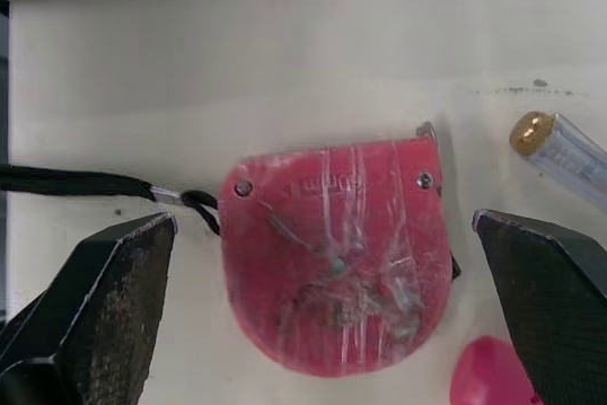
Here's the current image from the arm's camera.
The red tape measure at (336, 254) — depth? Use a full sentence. Relative to the camera, the red tape measure at (336, 254) sits at a depth of 0.104 metres.
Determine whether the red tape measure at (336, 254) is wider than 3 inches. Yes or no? No
